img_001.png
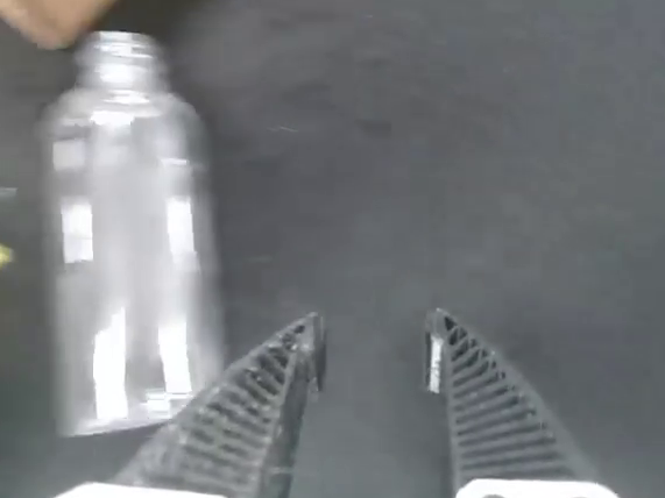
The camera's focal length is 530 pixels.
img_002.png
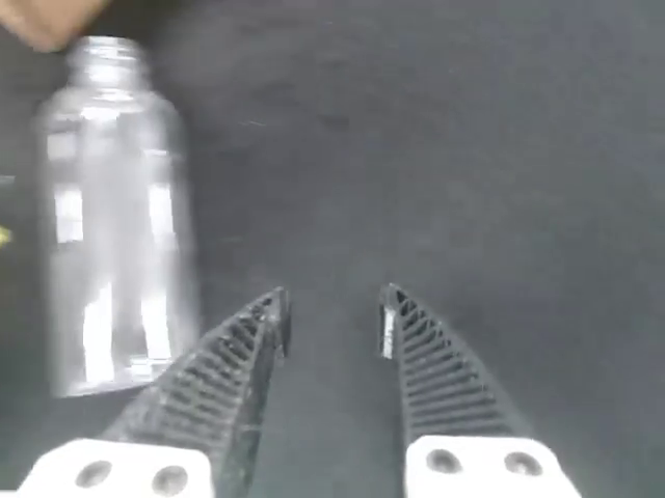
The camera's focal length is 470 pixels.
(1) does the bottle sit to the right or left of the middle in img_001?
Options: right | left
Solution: left
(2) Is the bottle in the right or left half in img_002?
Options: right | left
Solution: left
